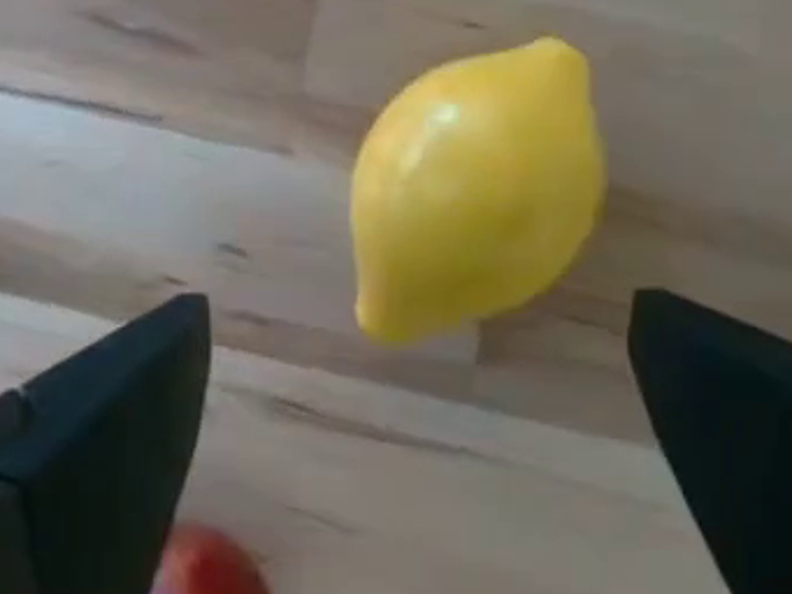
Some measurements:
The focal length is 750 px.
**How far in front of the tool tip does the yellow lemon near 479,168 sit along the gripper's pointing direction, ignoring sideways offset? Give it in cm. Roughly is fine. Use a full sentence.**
Along the tool axis, the yellow lemon near 479,168 sits beyond the tool tip by 3 cm.

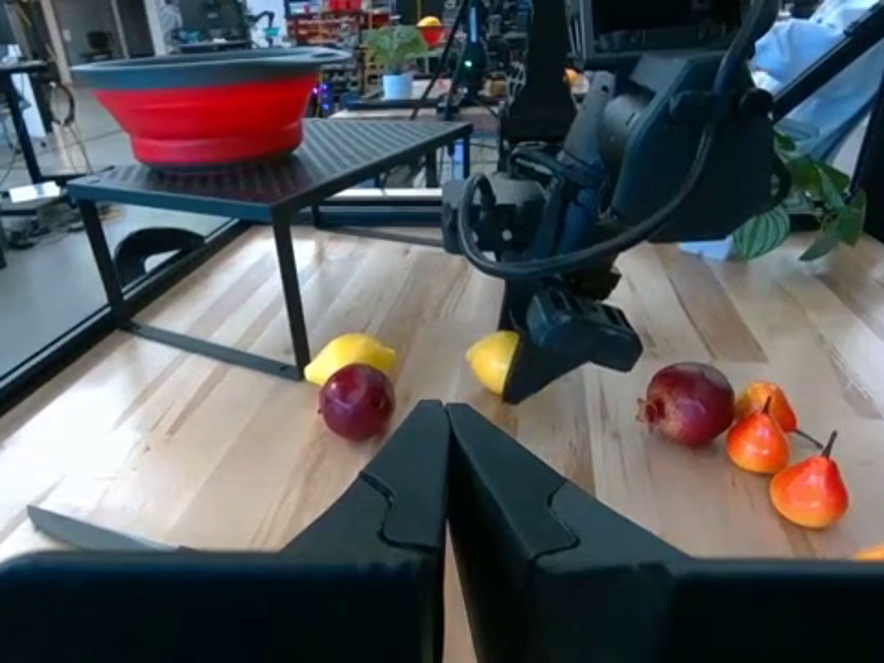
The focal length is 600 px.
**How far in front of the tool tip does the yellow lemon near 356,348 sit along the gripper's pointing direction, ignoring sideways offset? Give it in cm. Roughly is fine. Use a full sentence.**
Along the tool axis, the yellow lemon near 356,348 sits beyond the tool tip by 30 cm.

